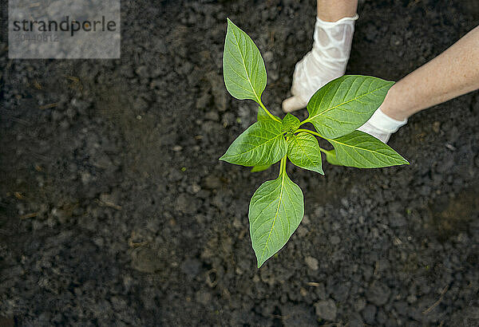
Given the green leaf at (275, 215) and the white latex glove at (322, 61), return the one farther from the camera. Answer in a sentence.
I think the white latex glove.

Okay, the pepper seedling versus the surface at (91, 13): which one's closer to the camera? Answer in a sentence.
The pepper seedling is nearer.

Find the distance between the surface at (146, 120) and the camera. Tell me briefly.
84.0 centimeters from the camera.

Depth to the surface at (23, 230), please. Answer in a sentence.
Its depth is about 83.3 centimeters.

